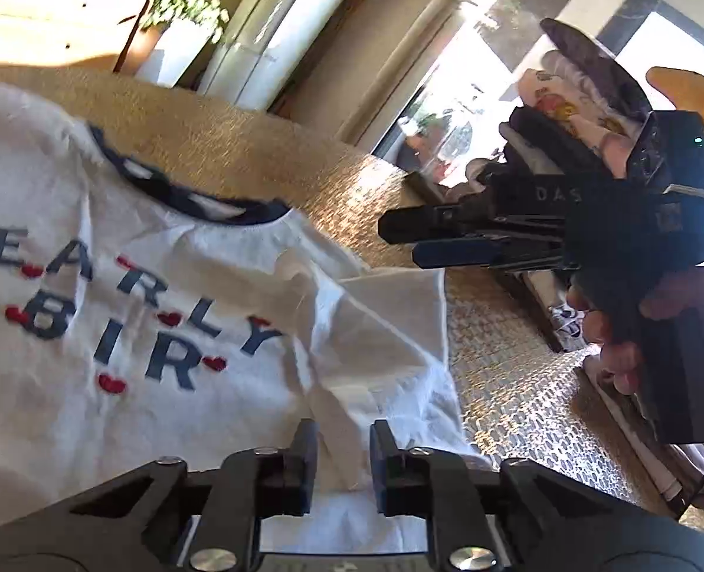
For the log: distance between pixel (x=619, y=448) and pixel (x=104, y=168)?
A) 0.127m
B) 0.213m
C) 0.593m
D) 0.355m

C

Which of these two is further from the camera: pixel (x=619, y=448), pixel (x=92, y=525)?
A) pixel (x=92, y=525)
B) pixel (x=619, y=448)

B

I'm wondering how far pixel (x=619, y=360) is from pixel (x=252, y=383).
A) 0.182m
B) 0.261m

A

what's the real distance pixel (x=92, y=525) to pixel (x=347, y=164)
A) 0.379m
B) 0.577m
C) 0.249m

B

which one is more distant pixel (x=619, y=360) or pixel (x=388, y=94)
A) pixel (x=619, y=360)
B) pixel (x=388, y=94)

B

